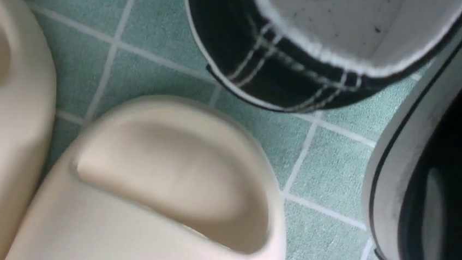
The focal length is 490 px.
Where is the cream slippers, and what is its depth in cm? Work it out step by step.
Pixel: (157, 191)
Opposite edges: (41, 187), (278, 187)
Span in the image = 278 - 41 = 237 px
Physical span ≈ 9.3 cm
Depth = focal length · physical span / span in the image = 490 · 9.3 / 237 = 19.2 cm
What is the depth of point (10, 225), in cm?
18.7
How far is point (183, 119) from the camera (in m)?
0.205
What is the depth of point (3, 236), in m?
0.184
